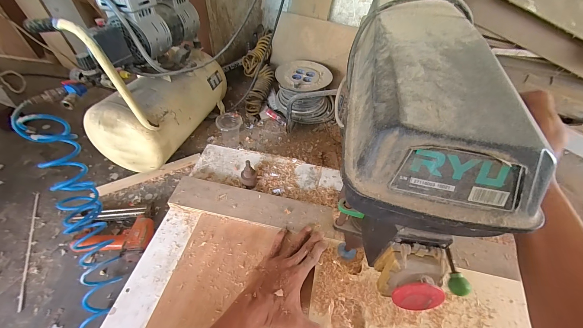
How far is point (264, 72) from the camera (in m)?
1.03
